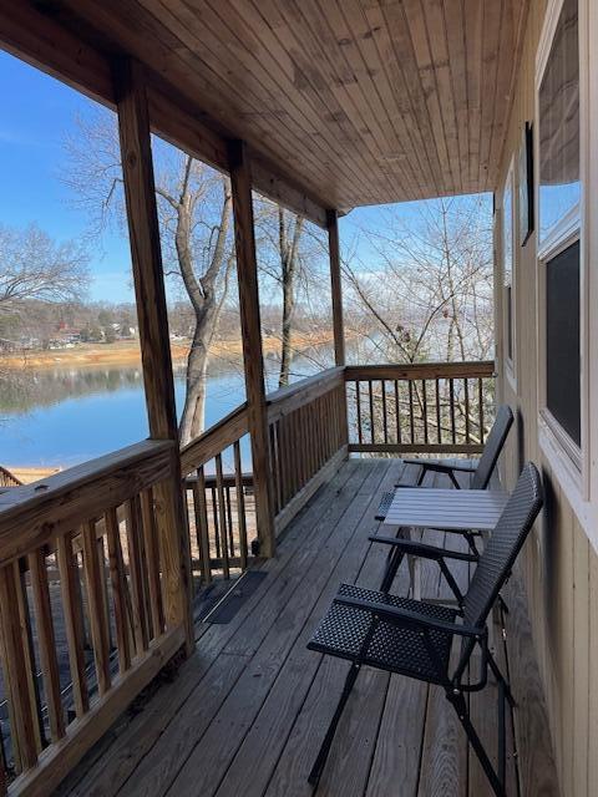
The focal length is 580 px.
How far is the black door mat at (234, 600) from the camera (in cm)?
318.2
